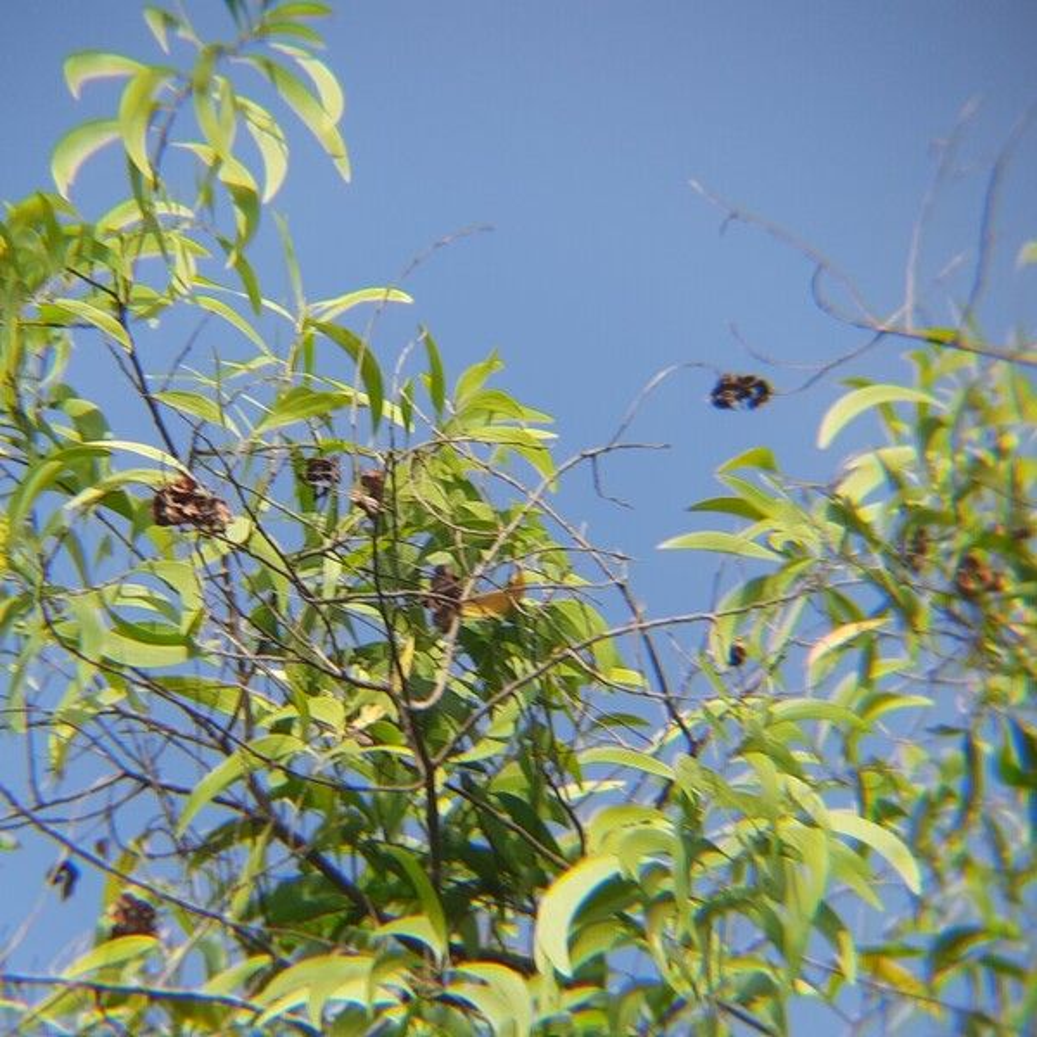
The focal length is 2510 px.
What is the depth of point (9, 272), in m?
2.41
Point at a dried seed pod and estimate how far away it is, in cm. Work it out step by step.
Location: (189, 507)
Endpoints: (154, 496), (229, 519)
Size in the image = √((229 − 154)² + (519 − 496)²) = 78 px
Physical size ≈ 7.4 cm
Depth = focal length × physical size ÷ size in the image = 2510 × 7.4 ÷ 78 = 238.1 cm
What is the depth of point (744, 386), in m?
2.57
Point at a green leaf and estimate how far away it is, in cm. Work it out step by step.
Location: (235, 771)
Endpoints: (177, 823), (292, 735)
Size in the image = √((292 − 177)² + (823 − 735)²) = 145 px
Physical size ≈ 14.0 cm
Depth = focal length × physical size ÷ size in the image = 2510 × 14.0 ÷ 145 = 242.3 cm
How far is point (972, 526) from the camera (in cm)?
232.4
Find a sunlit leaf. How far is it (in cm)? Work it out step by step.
Location: (866, 403)
Endpoints: (818, 429), (920, 389)
Size in the image = √((920 − 818)² + (429 − 389)²) = 110 px
Physical size ≈ 10.3 cm
Depth = focal length × physical size ÷ size in the image = 2510 × 10.3 ÷ 110 = 235.0 cm
